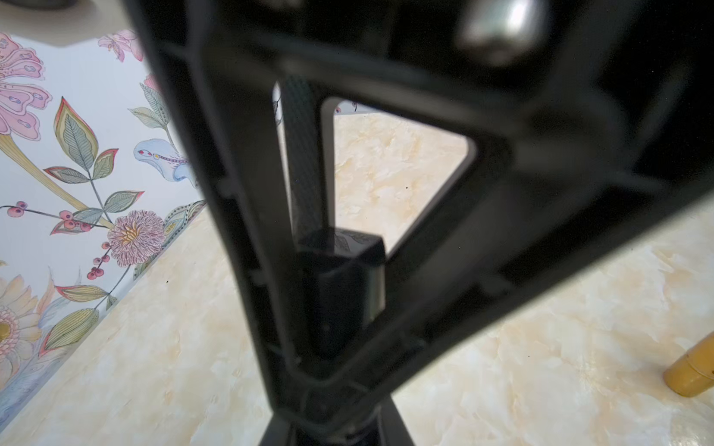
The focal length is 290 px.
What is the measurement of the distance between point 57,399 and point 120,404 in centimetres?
9.6

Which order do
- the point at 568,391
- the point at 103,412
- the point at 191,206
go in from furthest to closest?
the point at 191,206 > the point at 103,412 > the point at 568,391

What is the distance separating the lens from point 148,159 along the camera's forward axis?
45.4cm

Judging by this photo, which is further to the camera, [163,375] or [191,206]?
[191,206]

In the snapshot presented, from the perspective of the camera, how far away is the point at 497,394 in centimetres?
23.7

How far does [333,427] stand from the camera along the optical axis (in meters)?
0.06

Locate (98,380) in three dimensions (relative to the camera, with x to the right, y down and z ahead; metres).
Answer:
(-0.307, 0.175, 0.319)

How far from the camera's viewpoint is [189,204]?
1.732ft

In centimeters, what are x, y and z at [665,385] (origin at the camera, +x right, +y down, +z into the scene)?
(22.1, 11.0, 22.3)

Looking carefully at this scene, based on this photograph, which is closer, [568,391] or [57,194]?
[568,391]

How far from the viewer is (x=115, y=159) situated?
0.41 meters

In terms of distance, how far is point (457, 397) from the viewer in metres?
0.24

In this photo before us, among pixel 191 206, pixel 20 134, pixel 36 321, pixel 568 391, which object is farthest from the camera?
pixel 191 206

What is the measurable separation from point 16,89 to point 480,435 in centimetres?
58.2

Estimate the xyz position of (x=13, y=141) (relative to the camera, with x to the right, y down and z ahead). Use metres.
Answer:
(-0.407, -0.090, 0.316)

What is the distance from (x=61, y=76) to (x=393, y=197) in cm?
45.9

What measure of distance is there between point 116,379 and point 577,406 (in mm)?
453

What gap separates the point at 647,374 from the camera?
22.9cm

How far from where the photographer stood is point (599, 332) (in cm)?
25.4

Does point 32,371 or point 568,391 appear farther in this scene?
point 32,371

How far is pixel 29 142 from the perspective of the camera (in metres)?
0.33

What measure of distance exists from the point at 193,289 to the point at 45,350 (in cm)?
21.0

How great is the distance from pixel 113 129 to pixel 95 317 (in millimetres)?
266
